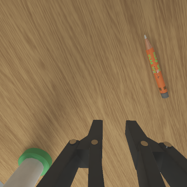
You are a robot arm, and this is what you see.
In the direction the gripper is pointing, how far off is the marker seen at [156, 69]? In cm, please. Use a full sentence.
Projected onto the approach axis, the distance from the fingertips to the marker seen at [156, 69] comes to 12 centimeters.
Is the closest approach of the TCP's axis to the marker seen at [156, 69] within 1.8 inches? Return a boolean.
False
